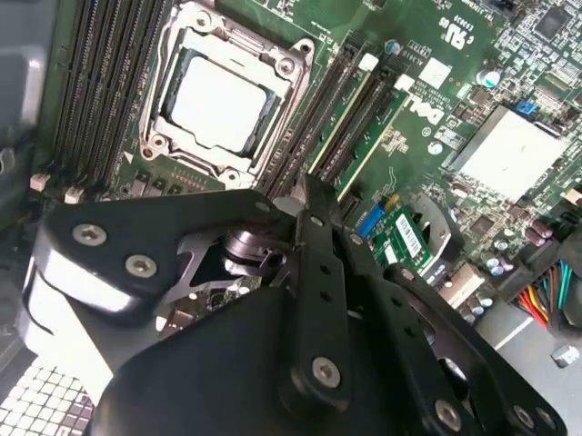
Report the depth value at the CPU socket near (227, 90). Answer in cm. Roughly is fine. Approx. 19 cm
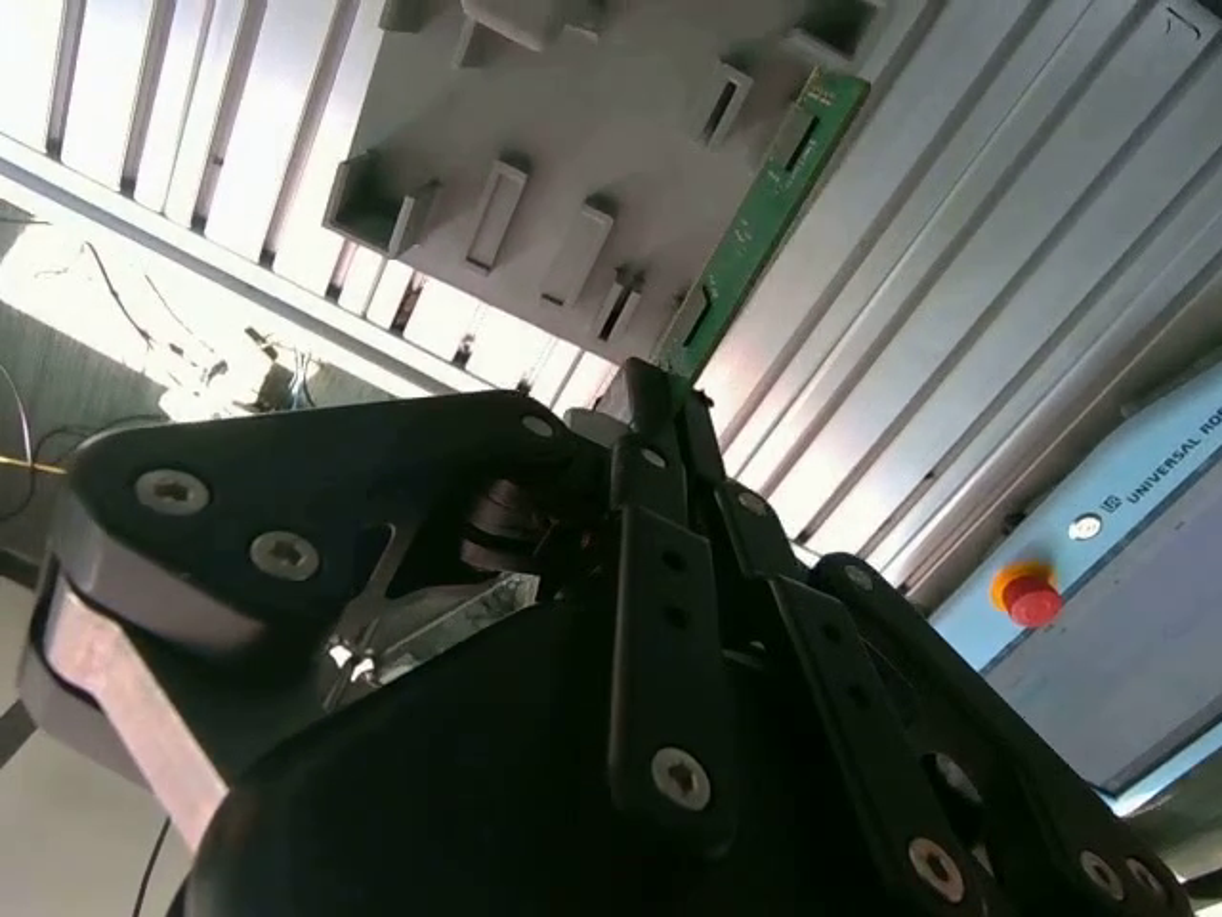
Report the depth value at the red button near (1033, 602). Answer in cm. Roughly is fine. Approx. 42 cm
